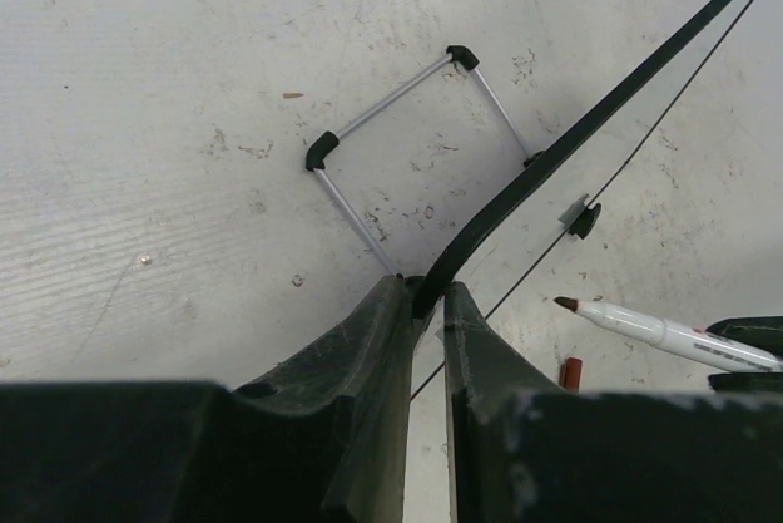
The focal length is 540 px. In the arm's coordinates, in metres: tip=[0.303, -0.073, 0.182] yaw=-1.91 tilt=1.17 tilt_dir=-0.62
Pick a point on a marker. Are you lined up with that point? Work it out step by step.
Marker: pixel (733, 356)
Going straight down, the gripper lands at: (260, 313)
Gap right in the image ≈ 0.095 m
Gap up in the image ≈ -0.017 m
Image right, in the arm's axes = (cos(yaw), sin(yaw)) = (cos(-1.91), sin(-1.91)) = (-0.333, -0.943)
Image up, in the arm's axes = (-sin(yaw), cos(yaw)) = (0.943, -0.333)
Move = gap right × image right + gap up × image up = 0.095 × (-0.333, -0.943) + (-0.017) × (0.943, -0.333) = (-0.048, -0.084) m
Goal = tip + move = (0.303, -0.073) + (-0.048, -0.084) = (0.255, -0.157) m
Distance to move = √((-0.048)² + (-0.084)²) = 0.097 m
Lined up (within 0.02 m)? 0.097 ≥ 0.02, so no
